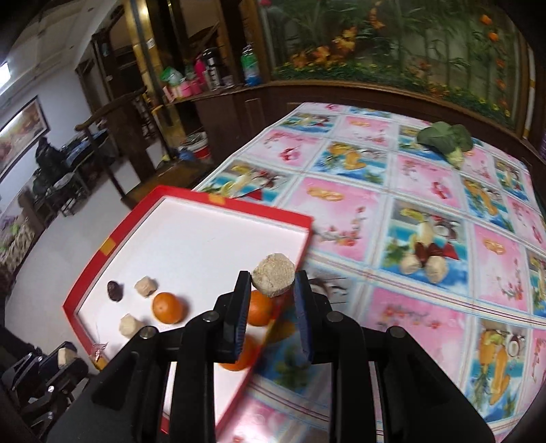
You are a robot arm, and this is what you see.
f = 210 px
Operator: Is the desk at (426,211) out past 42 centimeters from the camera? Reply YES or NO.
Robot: NO
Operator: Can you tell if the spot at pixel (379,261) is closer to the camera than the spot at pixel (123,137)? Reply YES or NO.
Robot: YES
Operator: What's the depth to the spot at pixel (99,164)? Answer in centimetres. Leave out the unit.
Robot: 265.2
